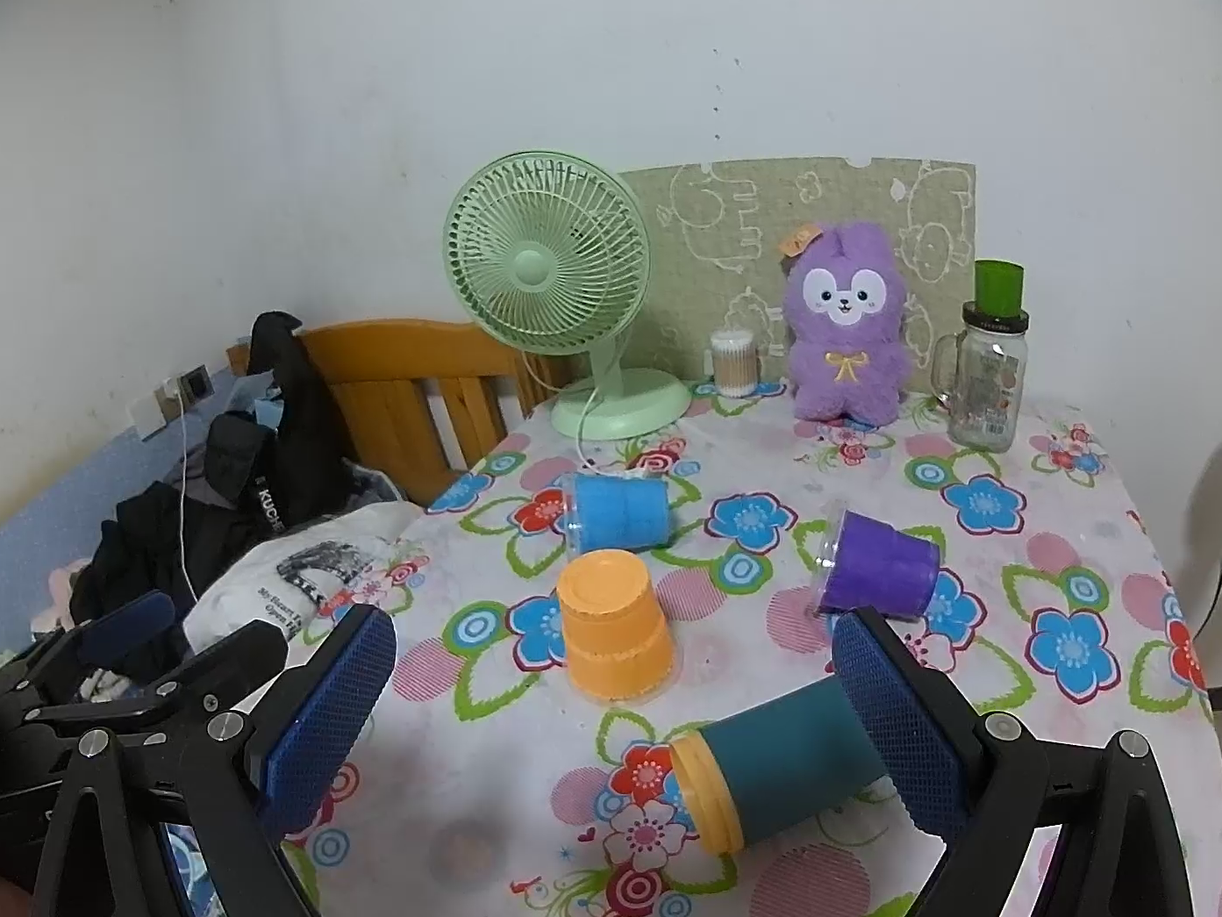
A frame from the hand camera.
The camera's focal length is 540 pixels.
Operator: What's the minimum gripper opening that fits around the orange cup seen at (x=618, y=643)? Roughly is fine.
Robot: 6 cm
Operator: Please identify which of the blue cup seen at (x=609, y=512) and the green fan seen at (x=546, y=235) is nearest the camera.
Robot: The blue cup
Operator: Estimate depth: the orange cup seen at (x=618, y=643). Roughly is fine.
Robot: 29 cm
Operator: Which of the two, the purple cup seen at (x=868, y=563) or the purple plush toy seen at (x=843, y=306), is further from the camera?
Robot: The purple plush toy
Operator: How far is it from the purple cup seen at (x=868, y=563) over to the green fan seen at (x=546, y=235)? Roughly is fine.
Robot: 39 cm
